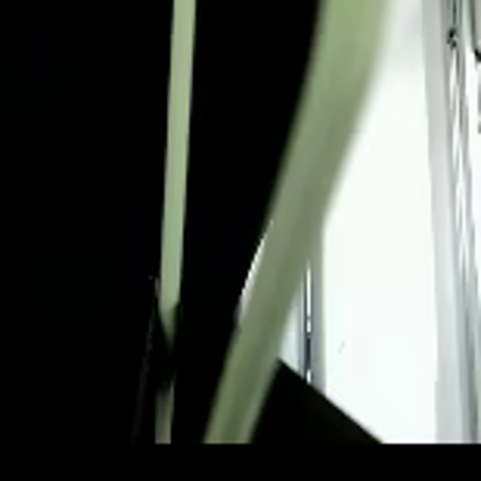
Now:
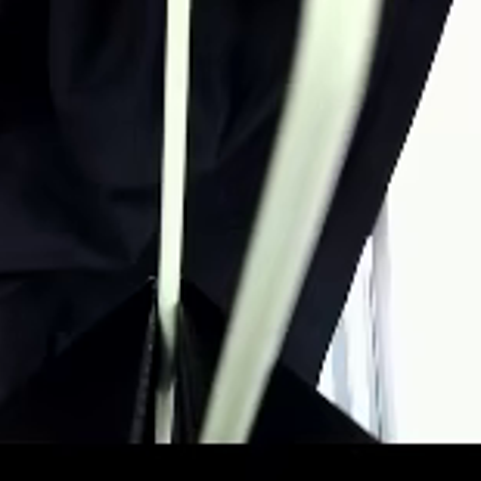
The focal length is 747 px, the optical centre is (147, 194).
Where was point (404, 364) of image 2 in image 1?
[328, 264]
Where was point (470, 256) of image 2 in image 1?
[394, 172]
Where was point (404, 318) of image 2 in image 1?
[329, 223]
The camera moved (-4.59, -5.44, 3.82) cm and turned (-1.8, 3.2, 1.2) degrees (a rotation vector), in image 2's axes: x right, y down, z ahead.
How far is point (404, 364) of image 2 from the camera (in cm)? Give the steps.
In image 1: (328, 264)
Lens distortion: small
Without the rotation = (328, 264) rotated by (1.8, -3.2, -1.2) degrees = (285, 236)
Parallax in y = 236 - 364 = -128 px
Pixels from centre = 236 - 194 = 42 px
Depth = (focal length × move down - pixels from centre × move ahead) / parallax = (747 × (-5.44) - 42 × 3.82) / (-128) = (-4063.68 - 160.44) / (-128) = -4224.12 / (-128) = 33.0 cm
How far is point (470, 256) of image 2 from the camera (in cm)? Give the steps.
In image 1: (394, 172)
Lens distortion: small
Without the rotation = (394, 172) rotated by (1.8, -3.2, -1.2) degrees = (348, 144)
Parallax in x = 348 - 470 = -122 px
Pixels from centre = 348 - 147 = 201 px
Depth = (focal length × move right - pixels from centre × move ahead) / parallax = (747 × (-4.59) - 201 × 3.82) / (-122) = (-3428.73 - 767.82) / (-122) = -4196.55 / (-122) = 34.4 cm
